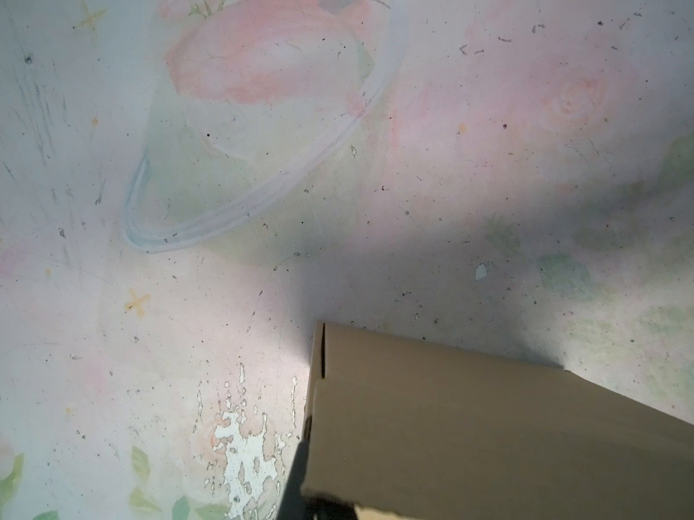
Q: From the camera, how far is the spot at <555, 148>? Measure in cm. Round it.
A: 26 cm
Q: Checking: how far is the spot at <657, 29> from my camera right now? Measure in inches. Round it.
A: 10 in
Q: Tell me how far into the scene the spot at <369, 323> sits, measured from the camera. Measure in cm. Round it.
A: 24 cm
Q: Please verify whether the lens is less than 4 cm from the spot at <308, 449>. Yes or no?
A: no
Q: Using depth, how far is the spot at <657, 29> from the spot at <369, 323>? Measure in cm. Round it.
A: 30 cm
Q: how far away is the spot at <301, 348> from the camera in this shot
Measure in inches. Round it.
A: 9 in
